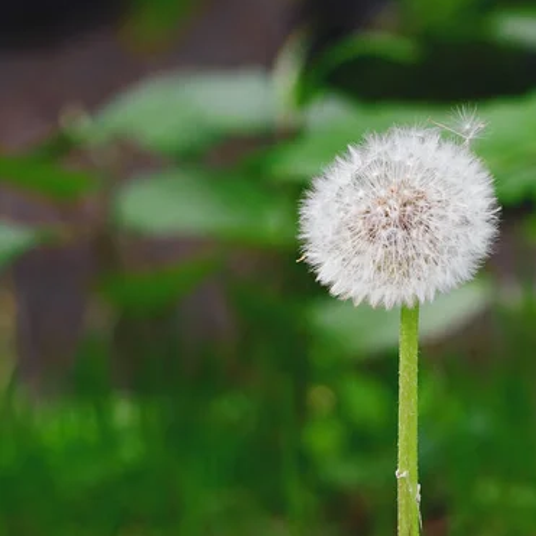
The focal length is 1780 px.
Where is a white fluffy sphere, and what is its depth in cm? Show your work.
Location: (399, 218)
Endpoints: (305, 259), (490, 176)
Apparent size = √((490 - 305)² + (259 - 176)²) = 203 px
True size ≈ 4.5 cm
Distance = focal length · true size / apparent size = 1780 · 4.5 / 203 = 39.5 cm
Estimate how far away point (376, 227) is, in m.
0.393
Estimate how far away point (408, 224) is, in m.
0.392
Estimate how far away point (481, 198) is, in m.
0.397
